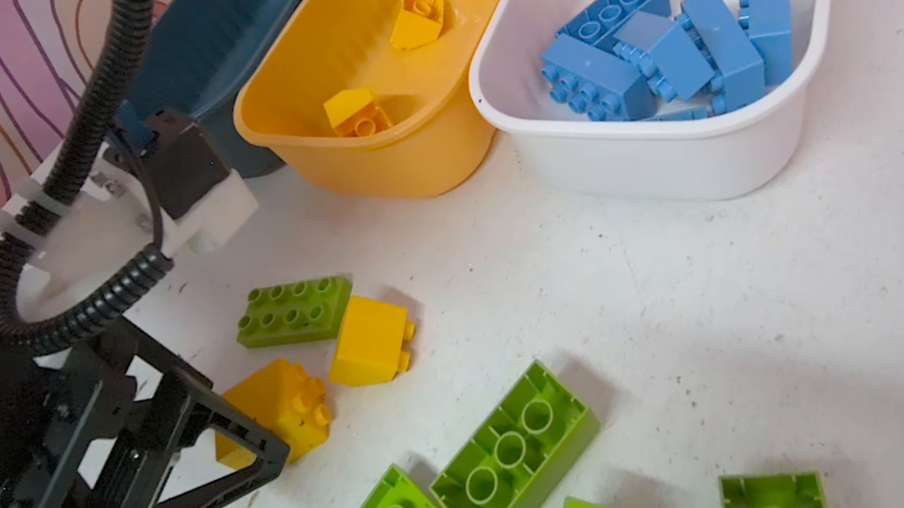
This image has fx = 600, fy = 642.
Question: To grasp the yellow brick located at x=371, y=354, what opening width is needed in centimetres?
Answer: 3.4 centimeters

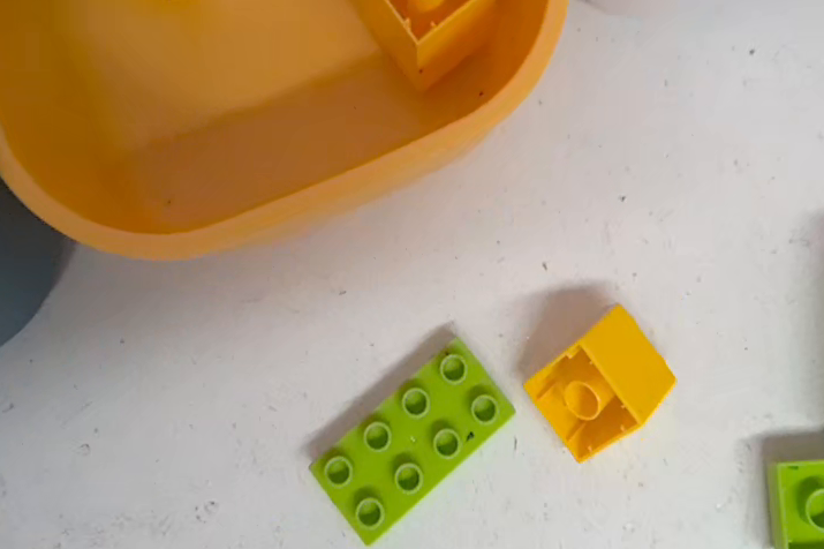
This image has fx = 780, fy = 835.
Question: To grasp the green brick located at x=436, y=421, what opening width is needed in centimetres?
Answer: 3.0 centimeters

